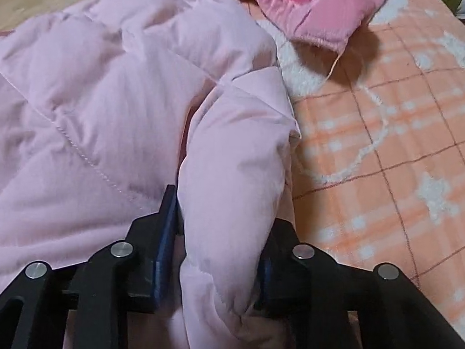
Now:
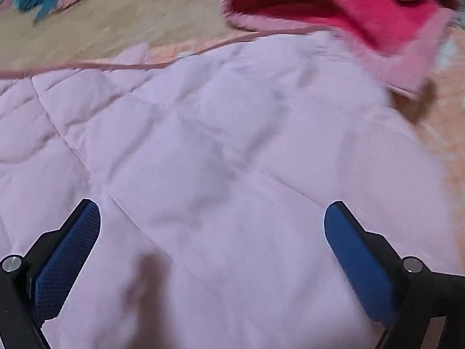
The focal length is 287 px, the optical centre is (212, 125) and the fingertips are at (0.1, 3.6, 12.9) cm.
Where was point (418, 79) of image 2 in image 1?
[346, 26]
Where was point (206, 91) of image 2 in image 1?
[36, 47]
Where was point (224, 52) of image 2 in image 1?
[79, 6]
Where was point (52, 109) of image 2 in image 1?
out of view
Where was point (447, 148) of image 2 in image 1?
[393, 116]
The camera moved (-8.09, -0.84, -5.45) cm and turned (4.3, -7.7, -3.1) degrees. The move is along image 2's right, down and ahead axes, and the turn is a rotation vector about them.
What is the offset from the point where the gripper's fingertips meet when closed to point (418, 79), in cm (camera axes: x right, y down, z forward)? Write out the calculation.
Match in image 1: (346, 26)
Lens distortion: large, but it has little effect on this depth
Corrected for the turn = (346, 26) rotated by (-4.3, 7.7, 3.1) degrees = (398, 52)
Disparity in y = 52 - 79 = -27 px
Pixels from centre = 52 - 125 = -73 px
Depth = (focal length × move down - pixels from centre × move ahead) / disparity = (287 × (-0.84) - (-73) × (-5.45)) / (-27) = (-241.08 - 397.85) / (-27) = -638.93 / (-27) = 23.7 cm
Right of the camera ≈ 21.3 cm
Down from the camera ≈ -4.8 cm
Offset = (right, down, depth) - fingertips = (21.3, -4.8, 23.7) - (0.1, 3.6, 12.9) = (21.2, -8.4, 10.8) cm
Between the fingers? no
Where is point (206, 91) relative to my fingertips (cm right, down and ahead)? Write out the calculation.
Match in image 1: (36, 47)
Lens distortion: too large to triangulate
Depth ≈ 21.7 cm
Right of the camera = (x - centre x) × depth / focal length = (206 - 212) × 21.7 / 287 = -0.5 cm
Down from the camera = (y - centre y) × depth / focal length = (91 - 125) × 21.7 / 287 = -2.6 cm
Offset = (right, down, depth) - fingertips = (-0.5, -2.6, 21.7) - (0.1, 3.6, 12.9) = (-0.6, -6.2, 8.8) cm
Between the fingers? no
